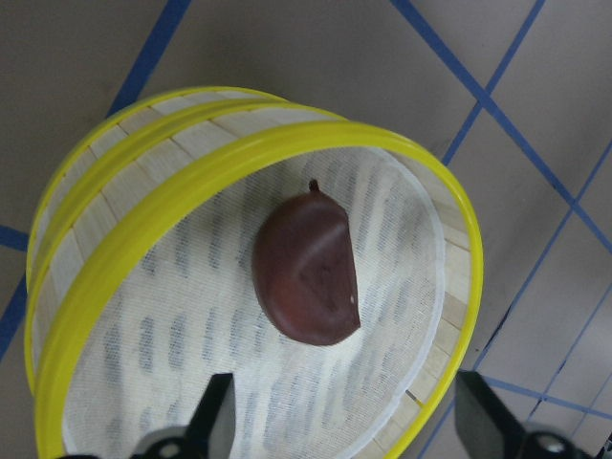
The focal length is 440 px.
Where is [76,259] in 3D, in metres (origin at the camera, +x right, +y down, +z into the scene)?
(-0.080, 0.010, 0.154)

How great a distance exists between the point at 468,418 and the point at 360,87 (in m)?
0.23

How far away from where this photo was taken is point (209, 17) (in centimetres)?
24.0

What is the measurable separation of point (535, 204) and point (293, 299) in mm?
379

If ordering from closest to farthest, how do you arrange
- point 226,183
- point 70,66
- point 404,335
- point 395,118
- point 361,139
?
point 226,183 → point 361,139 → point 70,66 → point 404,335 → point 395,118

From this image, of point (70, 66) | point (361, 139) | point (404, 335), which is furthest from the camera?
point (404, 335)

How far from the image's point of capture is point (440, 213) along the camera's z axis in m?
0.24

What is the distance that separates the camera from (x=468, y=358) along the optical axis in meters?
0.52

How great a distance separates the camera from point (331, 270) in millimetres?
198

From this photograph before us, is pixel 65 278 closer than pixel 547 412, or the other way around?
pixel 65 278

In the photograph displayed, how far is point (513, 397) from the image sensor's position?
2.065ft

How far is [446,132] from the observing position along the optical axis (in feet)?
1.20

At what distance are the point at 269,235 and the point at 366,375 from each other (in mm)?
137

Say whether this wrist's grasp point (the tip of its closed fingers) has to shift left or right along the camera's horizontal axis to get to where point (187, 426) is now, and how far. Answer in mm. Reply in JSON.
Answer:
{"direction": "left", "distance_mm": 44}

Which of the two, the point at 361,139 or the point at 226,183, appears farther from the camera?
the point at 361,139

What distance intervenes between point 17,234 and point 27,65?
8.5cm

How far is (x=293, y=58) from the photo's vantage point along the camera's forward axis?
0.894 ft

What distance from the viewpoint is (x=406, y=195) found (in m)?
0.24

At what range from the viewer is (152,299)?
0.19m

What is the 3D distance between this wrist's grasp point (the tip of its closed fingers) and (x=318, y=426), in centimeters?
13.3

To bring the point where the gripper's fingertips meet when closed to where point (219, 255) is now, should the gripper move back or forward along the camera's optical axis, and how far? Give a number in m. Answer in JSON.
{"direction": "forward", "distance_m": 0.041}

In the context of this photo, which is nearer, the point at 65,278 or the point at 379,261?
the point at 65,278

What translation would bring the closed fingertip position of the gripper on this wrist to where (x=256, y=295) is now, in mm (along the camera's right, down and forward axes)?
(-37, -27, 48)

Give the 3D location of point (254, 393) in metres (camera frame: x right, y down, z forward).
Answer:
(-0.030, 0.089, 0.243)

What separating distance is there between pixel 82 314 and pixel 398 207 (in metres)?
0.17

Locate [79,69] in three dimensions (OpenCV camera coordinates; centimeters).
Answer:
(-11.2, -8.0, 21.7)

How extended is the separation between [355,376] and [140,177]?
187mm
